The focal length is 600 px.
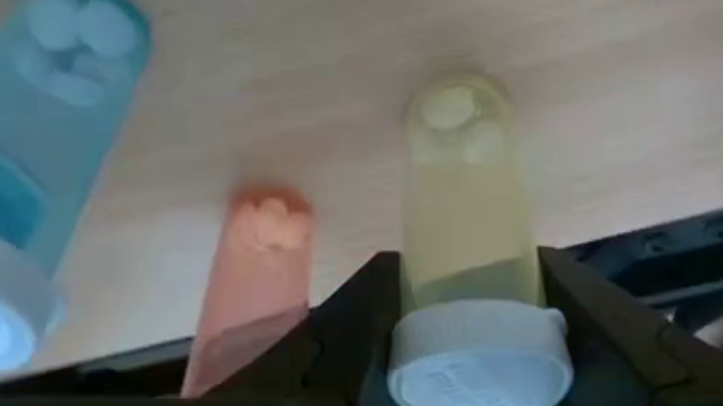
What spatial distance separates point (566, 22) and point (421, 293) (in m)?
0.059

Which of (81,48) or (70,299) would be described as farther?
(70,299)

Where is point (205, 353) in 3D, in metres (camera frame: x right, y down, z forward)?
(-0.032, 0.032, 0.129)

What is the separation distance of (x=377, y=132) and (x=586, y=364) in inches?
2.67

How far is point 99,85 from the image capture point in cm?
10.9

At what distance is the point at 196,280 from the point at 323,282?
0.035 m

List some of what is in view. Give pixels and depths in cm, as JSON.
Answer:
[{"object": "orange-pink bottle", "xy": [251, 282], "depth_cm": 14.0}, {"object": "white cap", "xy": [480, 364], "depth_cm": 7.9}, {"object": "yellow-green bottle", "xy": [464, 238], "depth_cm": 9.2}]

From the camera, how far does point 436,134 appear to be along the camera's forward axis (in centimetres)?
11.0

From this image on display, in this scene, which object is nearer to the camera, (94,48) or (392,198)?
(94,48)

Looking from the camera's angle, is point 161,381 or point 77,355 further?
point 161,381

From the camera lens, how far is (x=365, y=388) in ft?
0.238

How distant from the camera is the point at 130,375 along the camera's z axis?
23.6cm

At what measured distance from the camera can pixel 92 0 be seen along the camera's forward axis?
106 millimetres

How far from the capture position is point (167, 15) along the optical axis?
4.32 inches

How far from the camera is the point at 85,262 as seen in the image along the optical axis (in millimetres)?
167

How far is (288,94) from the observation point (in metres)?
0.122

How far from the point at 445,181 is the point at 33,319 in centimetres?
6.3

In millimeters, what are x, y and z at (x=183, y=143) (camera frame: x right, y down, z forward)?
(-39, -13, 133)
